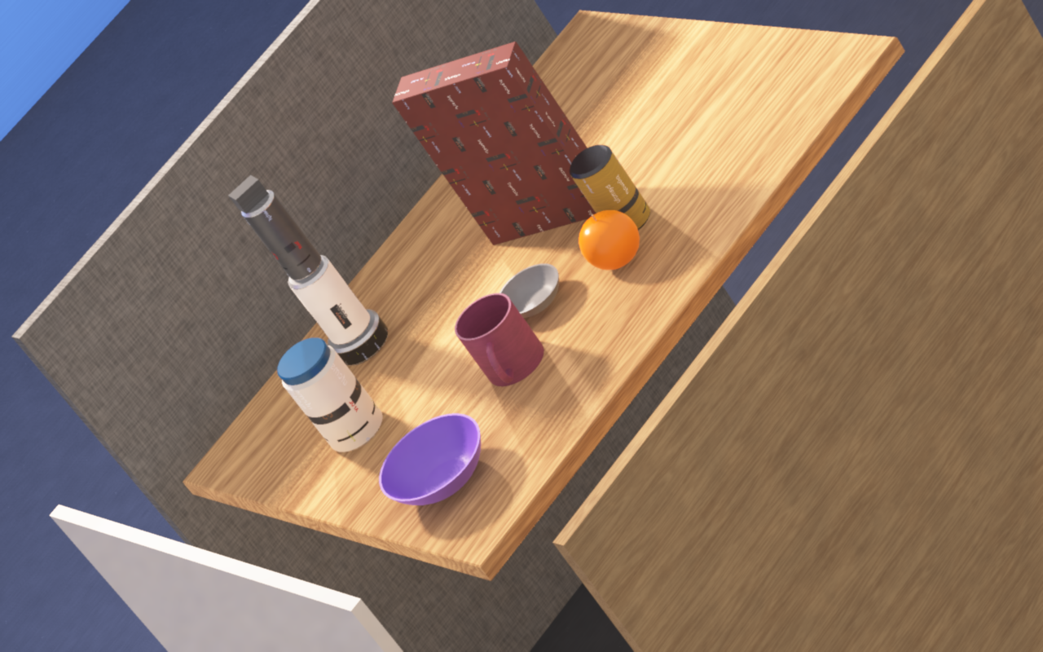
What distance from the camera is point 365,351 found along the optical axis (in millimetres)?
4641

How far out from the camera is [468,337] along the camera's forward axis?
4.449 m

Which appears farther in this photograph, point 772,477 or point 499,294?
point 499,294

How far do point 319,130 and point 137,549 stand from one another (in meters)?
0.797

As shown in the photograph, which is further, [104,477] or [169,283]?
[104,477]

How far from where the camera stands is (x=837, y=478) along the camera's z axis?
420.8 centimetres

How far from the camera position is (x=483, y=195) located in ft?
15.199

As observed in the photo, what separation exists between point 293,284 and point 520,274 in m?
0.318

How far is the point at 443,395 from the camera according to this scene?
449.4cm

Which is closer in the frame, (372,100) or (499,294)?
(499,294)

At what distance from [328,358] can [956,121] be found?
900mm

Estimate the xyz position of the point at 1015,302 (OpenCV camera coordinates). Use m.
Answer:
(0.662, -0.031, 4.392)

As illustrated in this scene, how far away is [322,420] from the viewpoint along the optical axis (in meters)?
4.472

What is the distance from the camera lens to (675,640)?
405.5 cm

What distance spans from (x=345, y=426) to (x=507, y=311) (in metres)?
0.272

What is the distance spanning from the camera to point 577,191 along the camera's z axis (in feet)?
15.056

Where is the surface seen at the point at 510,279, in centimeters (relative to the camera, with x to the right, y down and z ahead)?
(-1.5, -6.4, 456.1)
